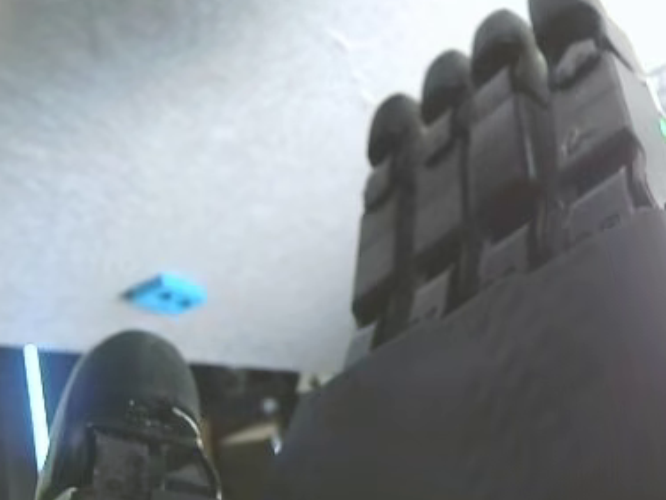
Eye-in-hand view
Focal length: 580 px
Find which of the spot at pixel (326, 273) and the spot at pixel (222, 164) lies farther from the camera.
the spot at pixel (326, 273)
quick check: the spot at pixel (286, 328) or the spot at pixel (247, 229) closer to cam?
the spot at pixel (247, 229)
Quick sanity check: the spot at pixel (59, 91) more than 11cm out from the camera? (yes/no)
yes
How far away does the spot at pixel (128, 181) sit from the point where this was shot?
28.0cm
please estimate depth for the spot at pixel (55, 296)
34.9cm
